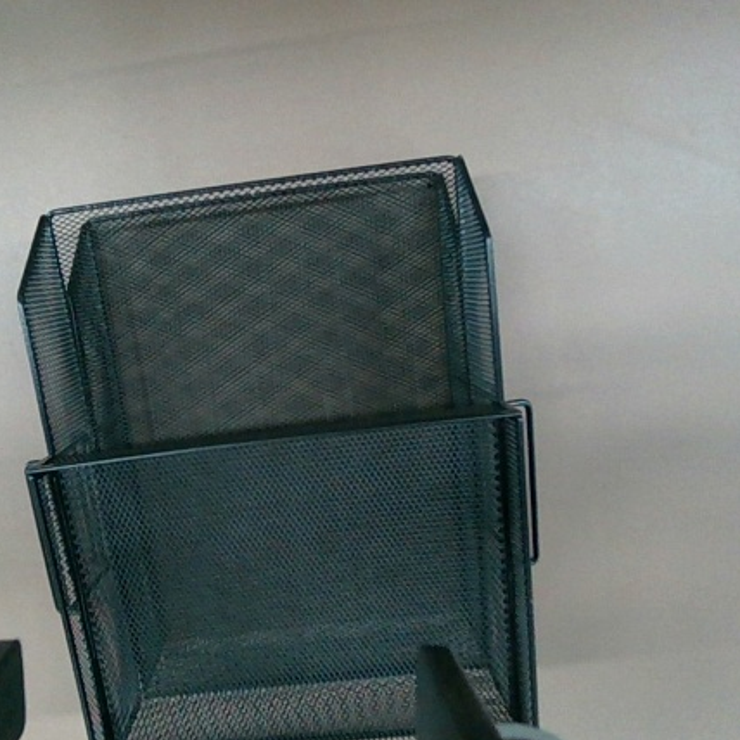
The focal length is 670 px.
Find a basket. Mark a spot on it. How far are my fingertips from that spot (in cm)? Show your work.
Where the fingertips would meet: pixel (226, 661), depth ≈ 16.4 cm
Basket: pixel (284, 519), depth ≈ 48.2 cm
Forward = object depth - fingertip depth = 48.2 - 16.4 = 31.8 cm
Right of the fingertips ≈ 2.1 cm
Down from the fingertips ≈ 1.3 cm
Total distance = sqrt(forward^2 + right^2 + down^2) = sqrt(31.8^2 + 2.1^2 + 1.3^2) = 31.9 cm
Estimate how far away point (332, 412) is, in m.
0.477
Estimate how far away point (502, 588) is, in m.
0.390
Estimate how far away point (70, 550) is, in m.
0.376
